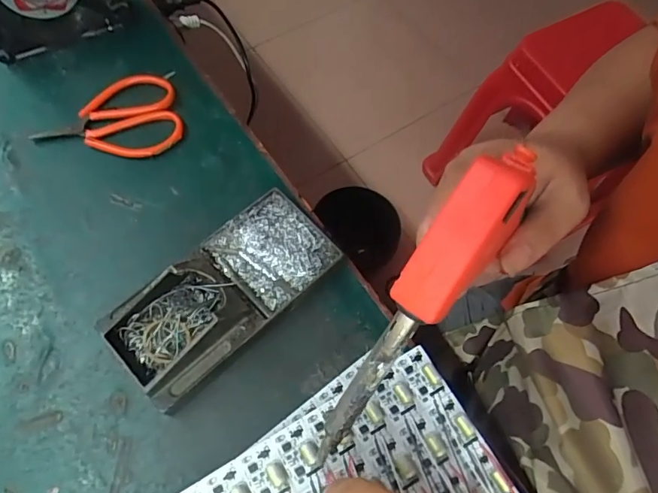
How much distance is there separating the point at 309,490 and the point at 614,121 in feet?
1.046

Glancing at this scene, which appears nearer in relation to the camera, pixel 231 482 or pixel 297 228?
pixel 231 482

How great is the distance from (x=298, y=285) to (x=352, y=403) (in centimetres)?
11.3

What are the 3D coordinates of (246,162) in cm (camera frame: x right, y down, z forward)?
(-6.8, -6.9, 38.2)

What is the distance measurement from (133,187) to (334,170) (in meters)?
0.961

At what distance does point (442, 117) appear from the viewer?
1.390 metres

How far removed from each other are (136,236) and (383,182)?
1.078 meters

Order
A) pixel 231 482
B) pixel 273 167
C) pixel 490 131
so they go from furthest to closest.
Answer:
pixel 490 131 → pixel 273 167 → pixel 231 482

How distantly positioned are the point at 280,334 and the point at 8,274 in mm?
200

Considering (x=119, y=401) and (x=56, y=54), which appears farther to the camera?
(x=56, y=54)

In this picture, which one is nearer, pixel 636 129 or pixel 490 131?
pixel 636 129

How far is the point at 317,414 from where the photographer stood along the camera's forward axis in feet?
0.943

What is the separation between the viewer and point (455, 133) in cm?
113.9

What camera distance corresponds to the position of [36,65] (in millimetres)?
414

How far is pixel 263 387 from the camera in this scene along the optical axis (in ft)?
1.016

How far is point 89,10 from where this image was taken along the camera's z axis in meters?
0.407

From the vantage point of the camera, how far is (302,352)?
12.66 inches

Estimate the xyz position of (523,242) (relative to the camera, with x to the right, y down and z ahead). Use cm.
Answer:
(10.8, -0.2, 25.8)

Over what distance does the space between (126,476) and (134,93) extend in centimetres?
29.7

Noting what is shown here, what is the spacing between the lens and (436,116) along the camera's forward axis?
141.4 cm

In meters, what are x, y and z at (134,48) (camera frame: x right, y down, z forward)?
(-0.179, -0.183, 0.427)

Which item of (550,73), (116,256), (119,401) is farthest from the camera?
(550,73)

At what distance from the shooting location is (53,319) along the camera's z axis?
32.2 centimetres
